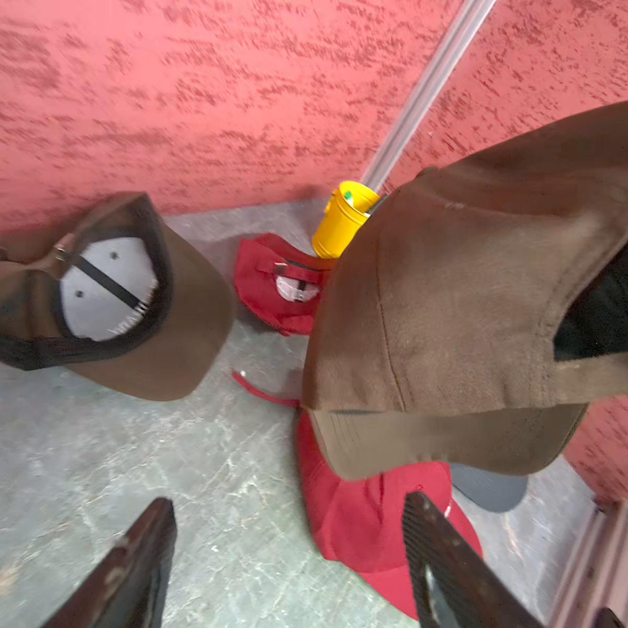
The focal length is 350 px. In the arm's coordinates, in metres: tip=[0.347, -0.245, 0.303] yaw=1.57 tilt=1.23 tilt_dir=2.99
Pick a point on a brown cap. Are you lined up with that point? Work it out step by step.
Brown cap: at (96, 295)
Where the gripper would land if lowered vertically: (158, 605)
Gap right in the picture ≈ -0.142 m
Gap up in the picture ≈ 0.278 m
Picture right, in the arm's axes = (cos(yaw), sin(yaw)) = (cos(1.57), sin(1.57)) = (0.001, 1.000)
Picture up, in the arm's axes = (-sin(yaw), cos(yaw)) = (-1.000, 0.001)
Move = gap right · picture right + gap up · picture up = -0.142 · (0.001, 1.000) + 0.278 · (-1.000, 0.001) = (-0.278, -0.142) m
Target = tip + move = (0.347, -0.245) + (-0.278, -0.142) = (0.069, -0.387) m
Length of the move = √((-0.278)² + (-0.142)²) = 0.312 m
Lined up (within 0.02 m)? 0.312 ≥ 0.02, so no
